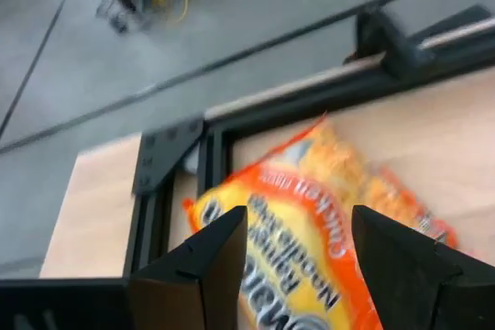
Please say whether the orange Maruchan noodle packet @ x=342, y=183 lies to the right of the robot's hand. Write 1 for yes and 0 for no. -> 1
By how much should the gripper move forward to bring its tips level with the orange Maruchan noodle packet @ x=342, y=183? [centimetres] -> roughly 6.0 cm
